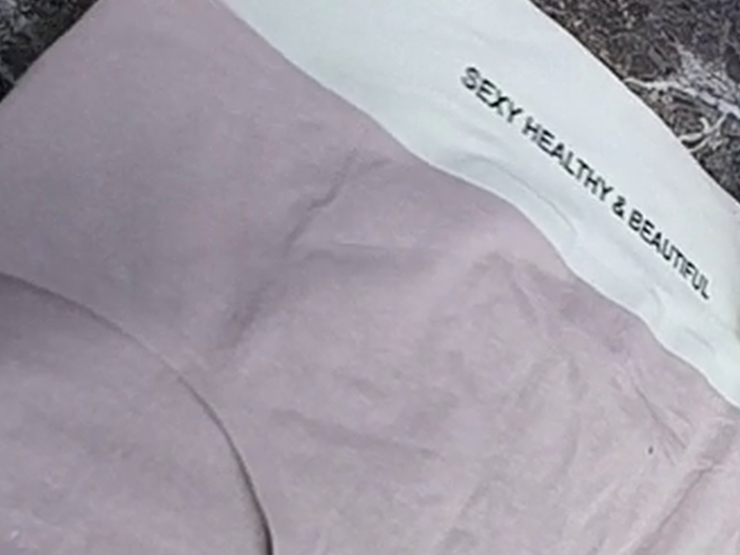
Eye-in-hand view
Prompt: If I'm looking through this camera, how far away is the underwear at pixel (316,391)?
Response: Around 20.4 cm

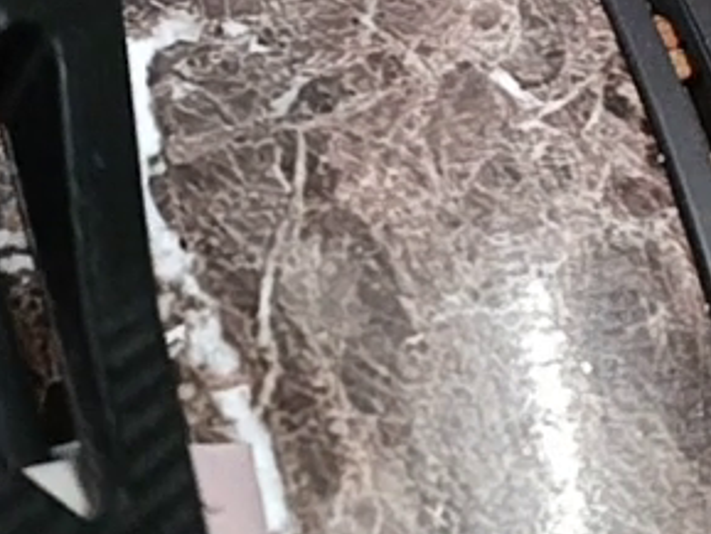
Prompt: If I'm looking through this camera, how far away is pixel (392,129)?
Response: Around 15.5 cm

